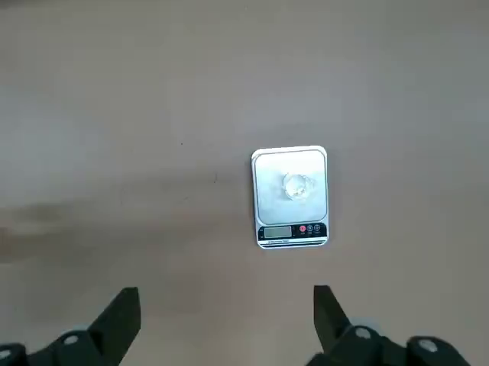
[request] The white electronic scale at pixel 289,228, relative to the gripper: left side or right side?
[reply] right
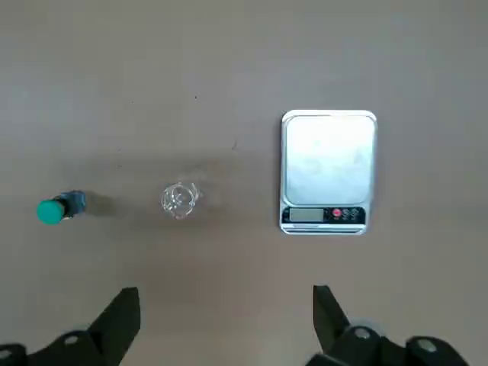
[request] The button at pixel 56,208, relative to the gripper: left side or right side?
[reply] left
